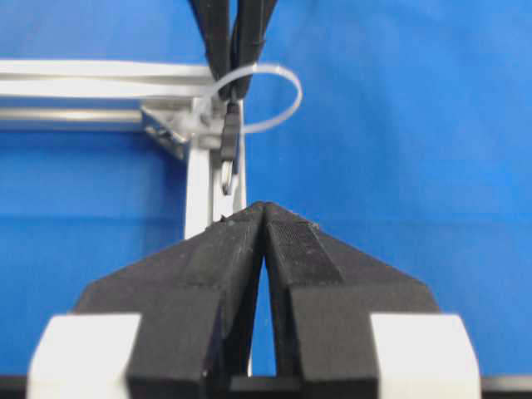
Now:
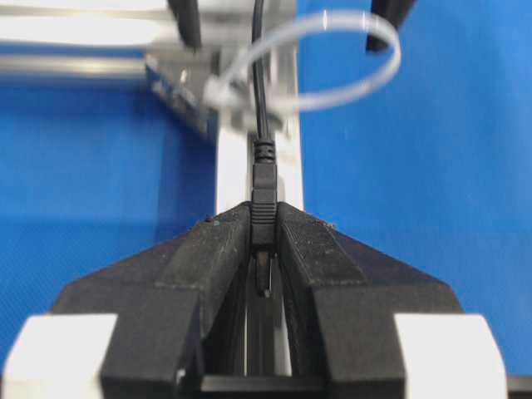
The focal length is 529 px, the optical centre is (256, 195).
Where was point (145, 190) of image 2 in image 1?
[138, 199]
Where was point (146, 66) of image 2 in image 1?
[142, 112]
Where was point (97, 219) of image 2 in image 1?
[103, 217]
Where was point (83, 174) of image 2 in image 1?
[93, 189]
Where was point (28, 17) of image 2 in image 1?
[57, 81]
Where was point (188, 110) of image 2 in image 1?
[170, 142]
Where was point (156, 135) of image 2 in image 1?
[147, 162]
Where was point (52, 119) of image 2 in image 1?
[70, 153]
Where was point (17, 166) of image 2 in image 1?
[44, 184]
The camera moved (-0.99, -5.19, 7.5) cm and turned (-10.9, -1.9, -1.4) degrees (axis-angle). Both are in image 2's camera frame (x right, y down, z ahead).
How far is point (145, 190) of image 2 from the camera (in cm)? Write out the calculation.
Same point in image 1: (138, 199)
Lens distortion: small
Without the rotation = (138, 199) rotated by (10.9, 1.9, 1.4) degrees = (156, 95)
Parallax in y = 95 - 190 = -95 px
Pixels from centre = 95 - 195 = -100 px
Depth = (focal length × move down - pixels from centre × move ahead) / parallax = (529 × (-5.19) - (-100) × 7.5) / (-95) = (-2745.51 - (-750)) / (-95) = -1995.51 / (-95) = 21.0 cm
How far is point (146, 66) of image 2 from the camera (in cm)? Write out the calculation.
Same point in image 1: (142, 112)
Lens distortion: small
Without the rotation = (142, 112) rotated by (10.9, 1.9, 1.4) degrees = (158, 3)
Parallax in y = 3 - 66 = -63 px
Pixels from centre = 3 - 195 = -192 px
Depth = (focal length × move down - pixels from centre × move ahead) / parallax = (529 × (-5.19) - (-192) × 7.5) / (-63) = (-2745.51 - (-1440)) / (-63) = -1305.51 / (-63) = 20.7 cm
